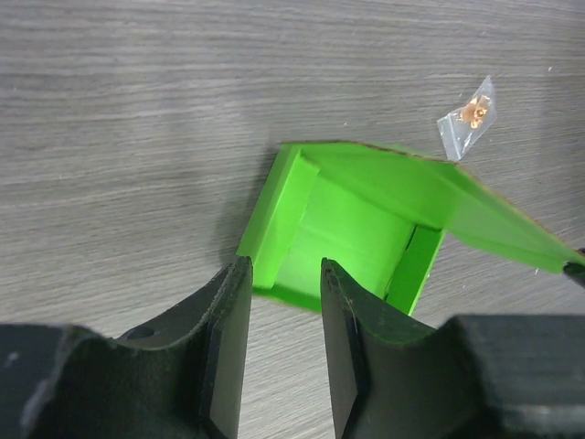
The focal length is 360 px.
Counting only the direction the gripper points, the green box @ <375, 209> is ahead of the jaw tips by 3.3 in.
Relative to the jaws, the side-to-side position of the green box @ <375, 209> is 2.4 in to the right.
